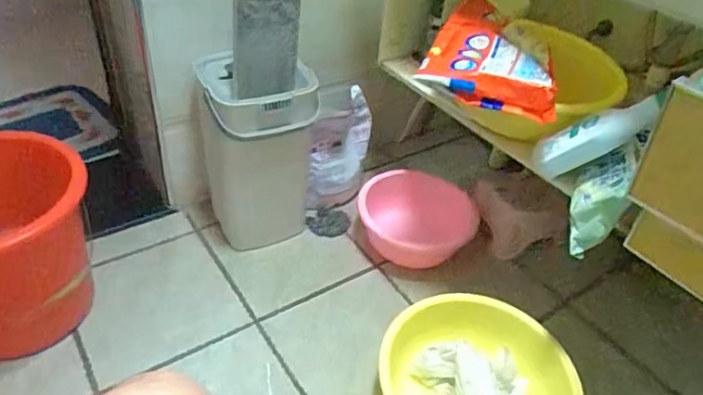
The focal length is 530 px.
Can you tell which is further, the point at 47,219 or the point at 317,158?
the point at 317,158

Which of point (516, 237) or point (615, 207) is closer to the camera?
point (615, 207)

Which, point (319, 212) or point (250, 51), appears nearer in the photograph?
point (250, 51)

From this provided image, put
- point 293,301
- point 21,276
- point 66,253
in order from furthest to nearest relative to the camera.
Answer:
point 293,301
point 66,253
point 21,276

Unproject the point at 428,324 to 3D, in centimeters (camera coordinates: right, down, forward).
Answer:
(14.1, 23.0, 97.2)

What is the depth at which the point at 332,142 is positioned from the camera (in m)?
1.24

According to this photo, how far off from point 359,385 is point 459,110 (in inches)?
21.31

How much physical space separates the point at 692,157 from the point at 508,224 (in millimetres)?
695

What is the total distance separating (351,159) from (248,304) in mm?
414

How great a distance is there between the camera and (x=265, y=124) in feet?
3.24

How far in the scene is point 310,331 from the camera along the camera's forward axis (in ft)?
3.43

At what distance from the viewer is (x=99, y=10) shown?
4.324ft

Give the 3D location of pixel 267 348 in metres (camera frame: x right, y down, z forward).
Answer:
(-0.158, 0.284, 1.007)

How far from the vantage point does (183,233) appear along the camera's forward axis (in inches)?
47.23

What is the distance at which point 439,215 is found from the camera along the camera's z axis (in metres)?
1.29

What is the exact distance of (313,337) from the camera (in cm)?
103.3

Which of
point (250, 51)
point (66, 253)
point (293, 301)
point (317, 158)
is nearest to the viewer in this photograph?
point (66, 253)

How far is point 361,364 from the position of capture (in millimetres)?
977

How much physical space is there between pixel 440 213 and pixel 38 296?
0.84 m

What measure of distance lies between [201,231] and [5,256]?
0.47 meters

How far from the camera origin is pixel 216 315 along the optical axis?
1055 mm

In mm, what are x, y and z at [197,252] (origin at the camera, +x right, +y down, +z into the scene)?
(-337, 120, 1164)

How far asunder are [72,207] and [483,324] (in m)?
0.74
